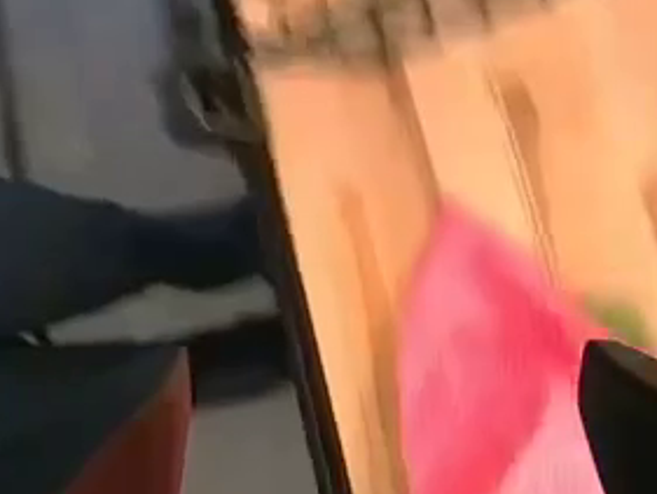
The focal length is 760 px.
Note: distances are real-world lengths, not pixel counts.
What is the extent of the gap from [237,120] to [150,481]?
1.165 ft

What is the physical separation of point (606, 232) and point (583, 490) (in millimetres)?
107

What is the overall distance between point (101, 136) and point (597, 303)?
1.778 meters

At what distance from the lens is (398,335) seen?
0.368 m

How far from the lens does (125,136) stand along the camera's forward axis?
6.139 feet

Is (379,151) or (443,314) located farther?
(379,151)

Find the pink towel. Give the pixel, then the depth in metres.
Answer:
[520, 478], 0.302 metres

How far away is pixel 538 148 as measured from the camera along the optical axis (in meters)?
0.343

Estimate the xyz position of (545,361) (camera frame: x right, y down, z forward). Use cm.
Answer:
(9.3, 4.9, 32.4)

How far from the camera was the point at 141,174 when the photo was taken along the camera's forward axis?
1829mm

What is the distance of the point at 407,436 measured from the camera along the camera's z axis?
347 millimetres

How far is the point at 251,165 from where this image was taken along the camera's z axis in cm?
44.7

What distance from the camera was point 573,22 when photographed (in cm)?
33.4

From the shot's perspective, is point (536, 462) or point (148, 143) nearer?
point (536, 462)

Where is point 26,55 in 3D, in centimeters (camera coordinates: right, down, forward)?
(-86.5, -55.0, 215.2)

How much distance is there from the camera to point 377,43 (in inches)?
15.63

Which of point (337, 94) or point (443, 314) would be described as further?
point (337, 94)

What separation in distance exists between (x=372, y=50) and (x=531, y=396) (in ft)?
0.637
